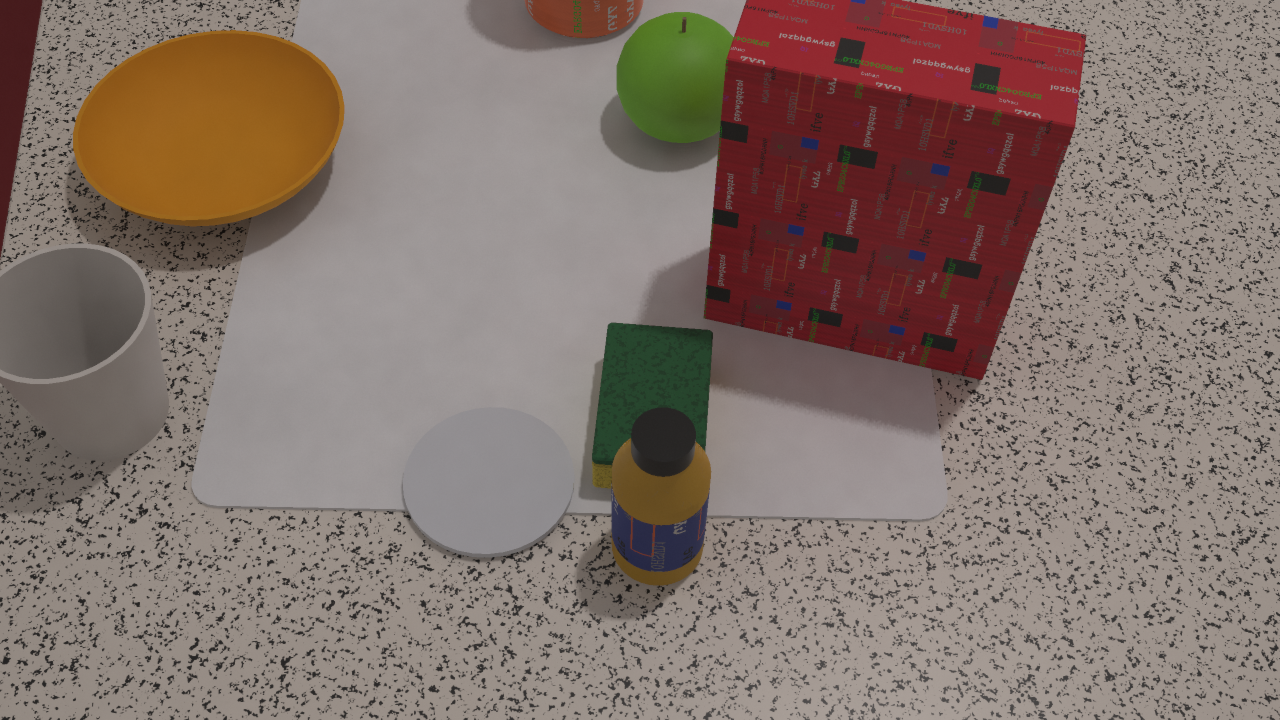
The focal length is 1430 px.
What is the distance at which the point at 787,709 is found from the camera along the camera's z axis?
0.695 metres

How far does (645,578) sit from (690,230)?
0.790ft

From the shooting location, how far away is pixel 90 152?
86.2cm

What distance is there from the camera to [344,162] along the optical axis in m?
0.900

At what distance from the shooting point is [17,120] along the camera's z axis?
190.8 centimetres

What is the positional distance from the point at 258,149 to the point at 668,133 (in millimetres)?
258

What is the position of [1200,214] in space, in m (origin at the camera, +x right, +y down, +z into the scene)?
(0.349, -0.090, 0.890)

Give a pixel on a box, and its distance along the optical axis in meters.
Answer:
(885, 174), 0.702 meters

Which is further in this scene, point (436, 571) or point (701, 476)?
point (436, 571)

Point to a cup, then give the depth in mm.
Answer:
[72, 334], 777 mm

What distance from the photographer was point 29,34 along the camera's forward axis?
2.007 m

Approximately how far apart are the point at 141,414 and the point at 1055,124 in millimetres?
482

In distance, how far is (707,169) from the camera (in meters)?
0.902

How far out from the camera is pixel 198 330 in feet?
2.702

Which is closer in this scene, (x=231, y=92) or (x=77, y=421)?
(x=77, y=421)

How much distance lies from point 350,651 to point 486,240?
271 mm

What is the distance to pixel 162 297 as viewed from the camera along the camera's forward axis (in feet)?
2.746

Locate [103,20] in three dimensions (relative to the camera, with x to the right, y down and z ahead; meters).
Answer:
(-0.366, -0.232, 0.977)

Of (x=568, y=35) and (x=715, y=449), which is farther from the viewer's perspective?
(x=568, y=35)
